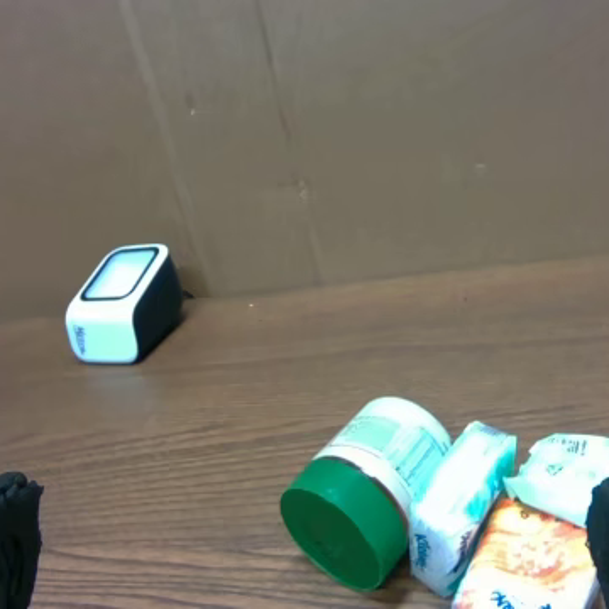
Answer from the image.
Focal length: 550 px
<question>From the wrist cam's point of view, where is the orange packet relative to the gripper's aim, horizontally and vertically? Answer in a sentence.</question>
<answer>The lateral and vertical move bringing the gripper in line with the orange packet is 93 mm to the right and 142 mm down.</answer>
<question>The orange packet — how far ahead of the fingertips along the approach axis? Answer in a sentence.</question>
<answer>The remaining forward travel before the fingers are even with the orange packet is 106 mm.</answer>
